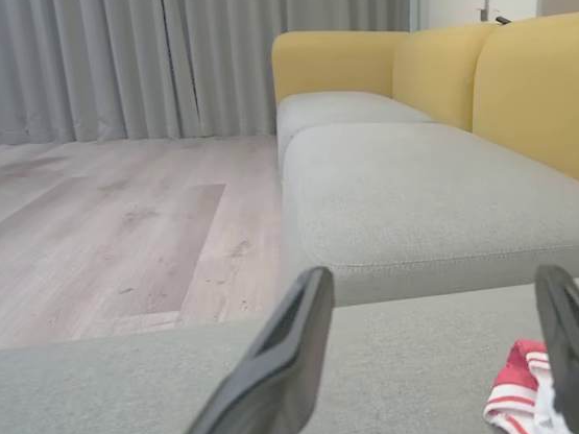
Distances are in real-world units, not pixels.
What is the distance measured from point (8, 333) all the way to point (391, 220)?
0.963m

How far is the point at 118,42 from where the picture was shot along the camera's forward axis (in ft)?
11.652

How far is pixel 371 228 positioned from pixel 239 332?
299 mm

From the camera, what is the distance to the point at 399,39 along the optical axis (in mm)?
2695

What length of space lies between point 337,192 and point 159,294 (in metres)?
0.702

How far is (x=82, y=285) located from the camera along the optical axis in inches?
58.05

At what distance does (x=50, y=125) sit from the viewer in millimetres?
3692

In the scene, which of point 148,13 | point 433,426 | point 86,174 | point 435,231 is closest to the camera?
point 433,426

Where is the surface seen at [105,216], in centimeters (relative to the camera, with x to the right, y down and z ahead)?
(-63.1, 0.2, 204.6)

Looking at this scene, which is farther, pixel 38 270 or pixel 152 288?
pixel 38 270

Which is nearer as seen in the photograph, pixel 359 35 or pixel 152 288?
pixel 152 288

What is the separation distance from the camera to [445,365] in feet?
1.021

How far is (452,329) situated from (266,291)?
98.0 centimetres

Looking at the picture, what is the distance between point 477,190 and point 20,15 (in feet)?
11.442

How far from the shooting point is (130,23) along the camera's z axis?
3.527 metres

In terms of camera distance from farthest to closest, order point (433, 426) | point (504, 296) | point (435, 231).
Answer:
point (435, 231) → point (504, 296) → point (433, 426)

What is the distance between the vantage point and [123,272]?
1531mm

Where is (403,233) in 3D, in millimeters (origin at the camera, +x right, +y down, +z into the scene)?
(145, 20, 647)

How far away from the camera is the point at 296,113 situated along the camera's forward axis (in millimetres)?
2123

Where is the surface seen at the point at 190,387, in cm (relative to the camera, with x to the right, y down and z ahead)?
(-5.9, 10.7, 33.8)

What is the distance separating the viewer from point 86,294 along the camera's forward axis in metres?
1.409

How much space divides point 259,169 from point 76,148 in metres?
1.321
